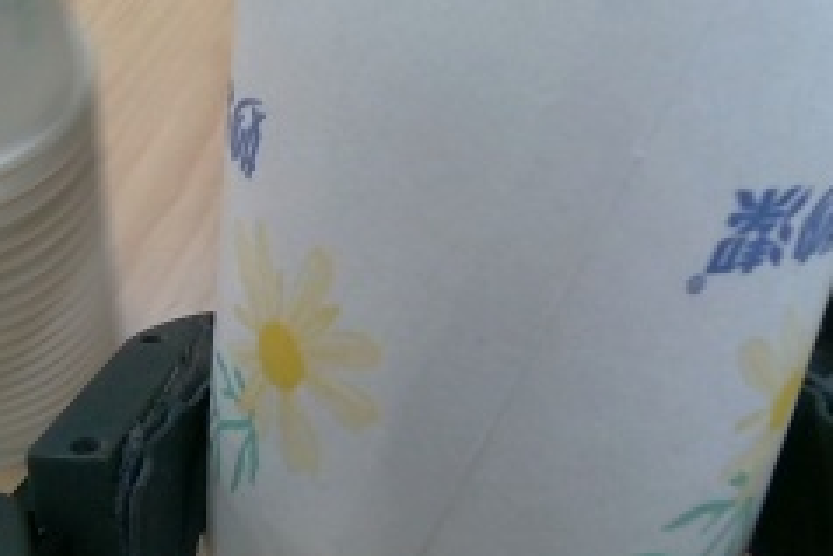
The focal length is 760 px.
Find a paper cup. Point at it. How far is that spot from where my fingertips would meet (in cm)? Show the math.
Where the fingertips would meet: at (449, 407), depth ≈ 11.4 cm
Paper cup: at (558, 120), depth ≈ 5.3 cm
Forward = object depth - fingertip depth = 5.3 - 11.4 = -6.1 cm
Right of the fingertips ≈ 0.3 cm
Down from the fingertips ≈ -2.4 cm
Total distance = √(forward² + right² + down²) = √((-6.1)² + 0.3² + (-2.4)²) = 6.6 cm
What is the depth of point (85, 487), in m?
0.070
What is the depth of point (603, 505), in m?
0.066
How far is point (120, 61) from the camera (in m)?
0.307
